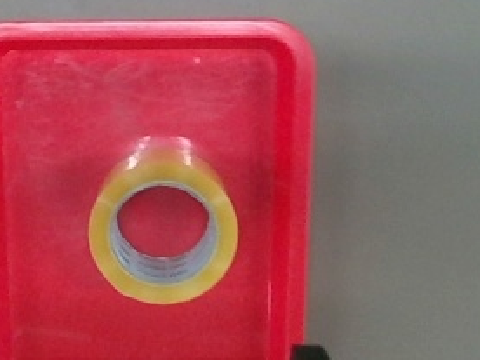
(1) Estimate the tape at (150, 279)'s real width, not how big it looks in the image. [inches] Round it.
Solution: 5 in.
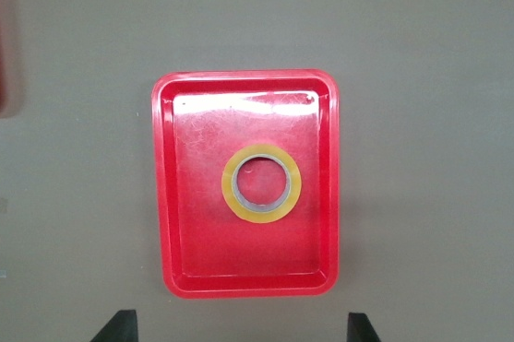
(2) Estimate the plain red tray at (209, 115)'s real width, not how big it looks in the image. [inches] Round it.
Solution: 10 in.
